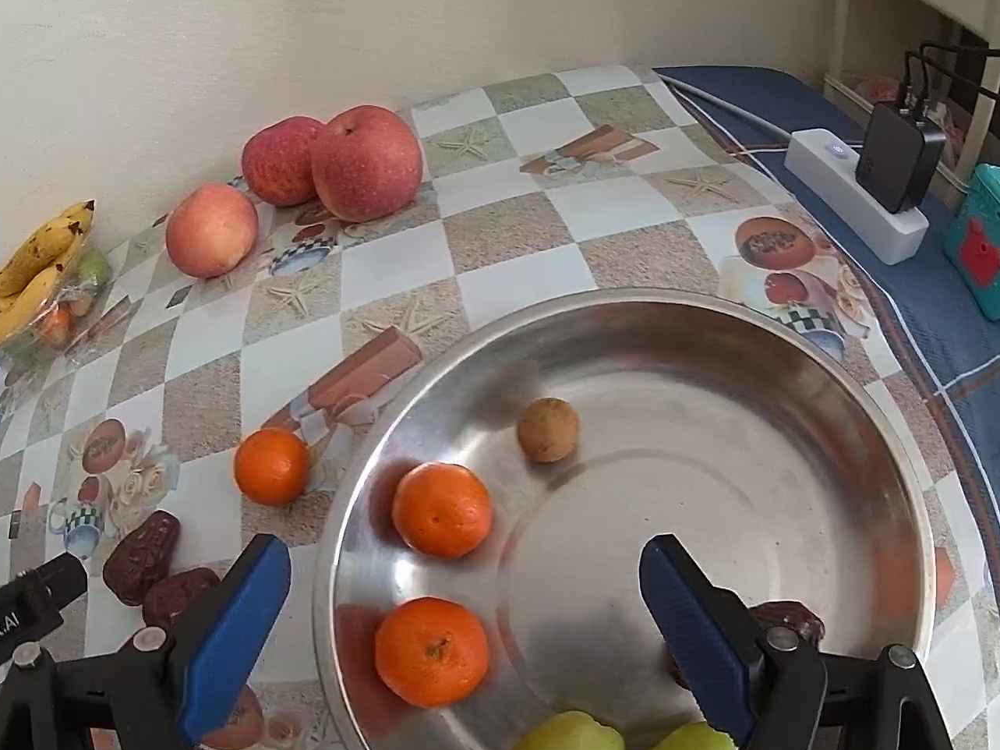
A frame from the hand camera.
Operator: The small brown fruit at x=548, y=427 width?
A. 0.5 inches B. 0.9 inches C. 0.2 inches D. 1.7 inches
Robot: B
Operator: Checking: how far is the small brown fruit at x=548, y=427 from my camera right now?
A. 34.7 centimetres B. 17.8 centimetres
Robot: B
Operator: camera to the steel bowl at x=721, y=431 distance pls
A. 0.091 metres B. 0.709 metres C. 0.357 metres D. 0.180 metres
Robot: D
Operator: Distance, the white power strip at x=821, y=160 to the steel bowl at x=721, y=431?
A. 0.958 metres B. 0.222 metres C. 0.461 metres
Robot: B
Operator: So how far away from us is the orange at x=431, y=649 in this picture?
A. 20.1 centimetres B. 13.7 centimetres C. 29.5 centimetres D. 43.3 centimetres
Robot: B
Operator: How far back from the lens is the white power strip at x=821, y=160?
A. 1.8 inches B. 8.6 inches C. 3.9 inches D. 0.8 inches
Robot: B
